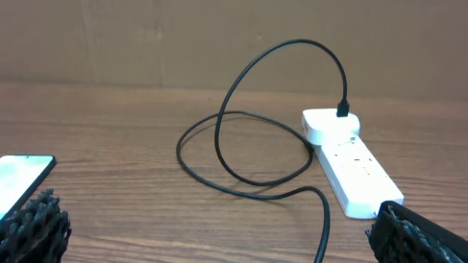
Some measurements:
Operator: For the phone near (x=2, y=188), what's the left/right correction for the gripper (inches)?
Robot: left 10.2 inches
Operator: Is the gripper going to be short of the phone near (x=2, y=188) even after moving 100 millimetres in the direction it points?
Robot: yes
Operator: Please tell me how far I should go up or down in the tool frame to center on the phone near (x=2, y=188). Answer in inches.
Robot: down 6.6 inches
